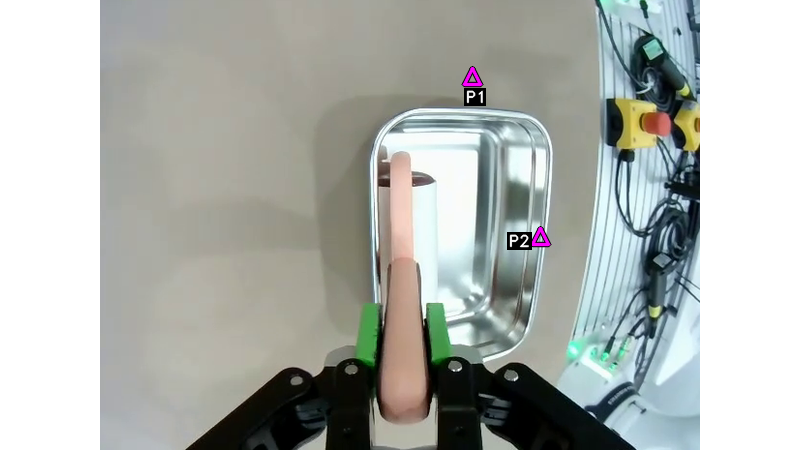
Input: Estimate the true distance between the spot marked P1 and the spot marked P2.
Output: 131 millimeters.
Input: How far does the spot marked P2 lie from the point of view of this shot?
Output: 241 millimeters.
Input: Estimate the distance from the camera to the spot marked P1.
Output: 250 millimeters.
